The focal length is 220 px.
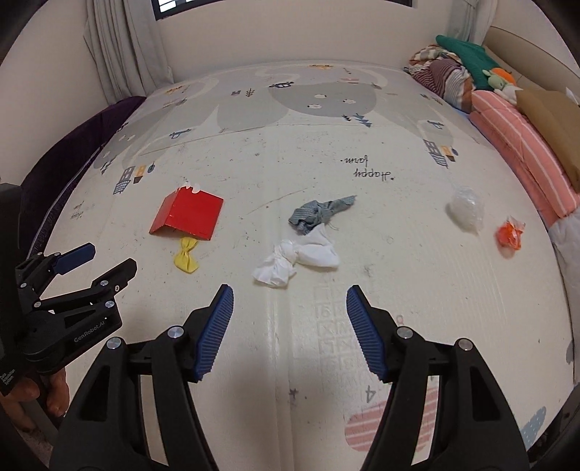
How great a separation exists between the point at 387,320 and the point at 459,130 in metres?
0.814

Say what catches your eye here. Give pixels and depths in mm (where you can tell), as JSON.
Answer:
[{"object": "orange wrapper", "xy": [510, 234]}, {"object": "crumpled white tissue", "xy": [316, 252], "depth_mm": 312}, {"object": "grey rag", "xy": [318, 214], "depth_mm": 338}, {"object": "striped pink bedding", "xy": [521, 141]}, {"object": "clear plastic wad", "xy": [467, 212]}]

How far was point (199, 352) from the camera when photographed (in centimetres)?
7.0

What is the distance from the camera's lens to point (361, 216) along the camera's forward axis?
367 millimetres

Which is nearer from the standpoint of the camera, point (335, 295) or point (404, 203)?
point (335, 295)

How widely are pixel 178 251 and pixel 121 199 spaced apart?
26.4 centimetres

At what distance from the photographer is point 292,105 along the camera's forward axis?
0.602 m

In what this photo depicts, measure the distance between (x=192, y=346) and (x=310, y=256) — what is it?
244 millimetres

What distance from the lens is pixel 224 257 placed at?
0.337m

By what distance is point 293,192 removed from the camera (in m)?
0.397

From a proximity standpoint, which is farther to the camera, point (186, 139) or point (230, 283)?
point (186, 139)

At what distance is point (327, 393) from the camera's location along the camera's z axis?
0.225m

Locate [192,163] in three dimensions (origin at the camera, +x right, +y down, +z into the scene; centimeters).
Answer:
(-22.4, -16.1, 46.3)

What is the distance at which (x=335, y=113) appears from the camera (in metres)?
0.560

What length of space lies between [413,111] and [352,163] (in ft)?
1.398

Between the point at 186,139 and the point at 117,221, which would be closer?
the point at 117,221

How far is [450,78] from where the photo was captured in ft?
1.986

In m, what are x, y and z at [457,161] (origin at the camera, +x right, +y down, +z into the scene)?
(0.445, -0.191, 0.444)
